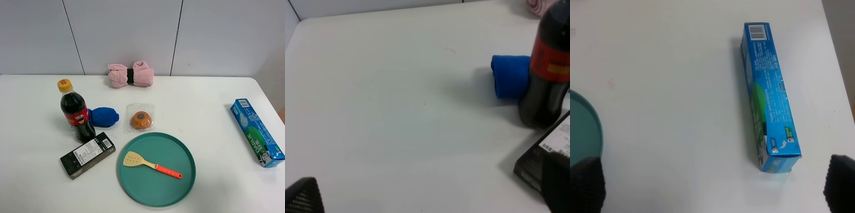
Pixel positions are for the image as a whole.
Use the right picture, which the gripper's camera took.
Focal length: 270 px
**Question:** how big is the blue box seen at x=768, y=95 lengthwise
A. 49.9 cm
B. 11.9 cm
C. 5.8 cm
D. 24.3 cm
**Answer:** D.

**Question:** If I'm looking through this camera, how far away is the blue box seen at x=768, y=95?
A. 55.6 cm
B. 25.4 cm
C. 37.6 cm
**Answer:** C.

